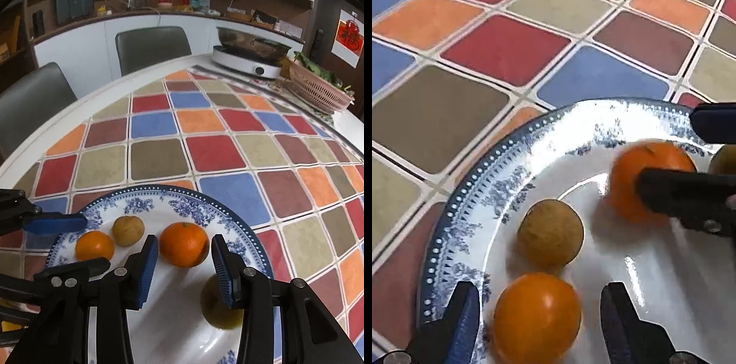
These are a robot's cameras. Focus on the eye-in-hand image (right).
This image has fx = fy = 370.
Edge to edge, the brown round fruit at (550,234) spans 3 cm.
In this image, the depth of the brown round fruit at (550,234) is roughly 14 cm.
